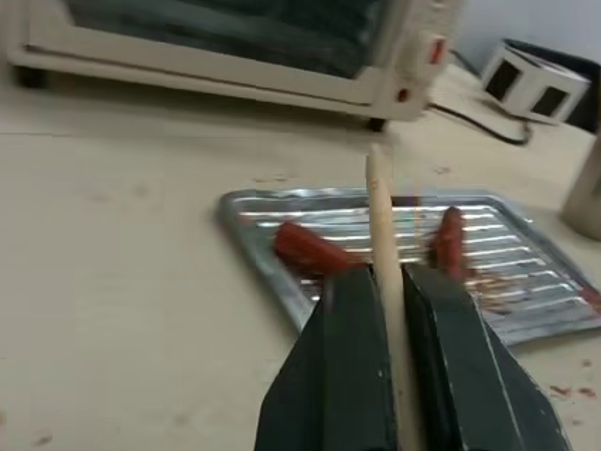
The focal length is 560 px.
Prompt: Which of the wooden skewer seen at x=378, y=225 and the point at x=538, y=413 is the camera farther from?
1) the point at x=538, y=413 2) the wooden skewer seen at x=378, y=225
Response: 2

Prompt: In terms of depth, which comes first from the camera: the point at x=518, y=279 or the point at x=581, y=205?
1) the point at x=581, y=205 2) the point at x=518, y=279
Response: 2

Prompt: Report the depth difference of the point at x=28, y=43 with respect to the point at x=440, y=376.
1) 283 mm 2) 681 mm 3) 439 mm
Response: 1

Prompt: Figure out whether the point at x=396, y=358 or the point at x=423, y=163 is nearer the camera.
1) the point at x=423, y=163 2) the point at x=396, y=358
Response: 2

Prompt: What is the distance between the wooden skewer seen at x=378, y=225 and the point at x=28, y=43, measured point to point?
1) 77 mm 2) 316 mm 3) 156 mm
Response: 2

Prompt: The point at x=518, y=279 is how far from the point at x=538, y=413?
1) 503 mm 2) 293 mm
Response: 2

